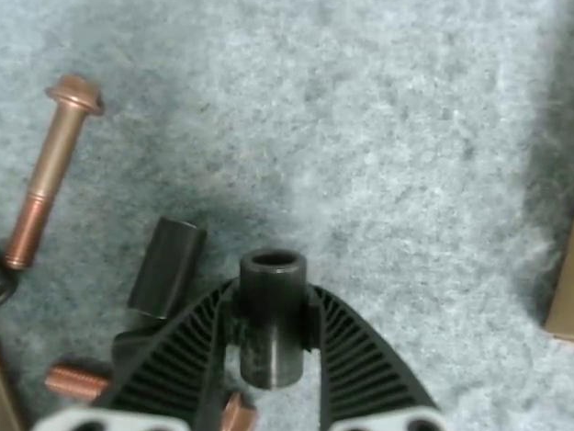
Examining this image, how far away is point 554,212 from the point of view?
0.15 metres

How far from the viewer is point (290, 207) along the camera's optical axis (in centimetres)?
15.5

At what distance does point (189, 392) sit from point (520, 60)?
17.1cm

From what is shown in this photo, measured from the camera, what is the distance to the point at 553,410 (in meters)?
0.14

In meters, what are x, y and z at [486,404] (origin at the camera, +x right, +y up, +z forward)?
(0.068, -0.065, 0.141)

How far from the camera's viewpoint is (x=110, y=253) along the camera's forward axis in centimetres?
15.4

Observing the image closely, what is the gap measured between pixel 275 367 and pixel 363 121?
0.10 meters

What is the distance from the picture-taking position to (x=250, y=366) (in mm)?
117

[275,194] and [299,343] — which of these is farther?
[275,194]

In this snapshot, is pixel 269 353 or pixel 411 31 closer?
pixel 269 353

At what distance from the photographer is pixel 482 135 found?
6.26 inches

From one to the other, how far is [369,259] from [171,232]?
0.233 ft

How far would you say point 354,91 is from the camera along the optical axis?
164mm

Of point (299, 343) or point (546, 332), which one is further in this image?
point (546, 332)

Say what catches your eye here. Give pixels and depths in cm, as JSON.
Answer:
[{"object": "black sleeve", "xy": [271, 330], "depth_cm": 11.3}]

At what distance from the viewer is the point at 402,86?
16.4 centimetres

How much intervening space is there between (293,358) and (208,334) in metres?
0.03

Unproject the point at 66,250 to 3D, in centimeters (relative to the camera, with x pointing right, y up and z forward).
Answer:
(-8.1, -1.3, 15.5)
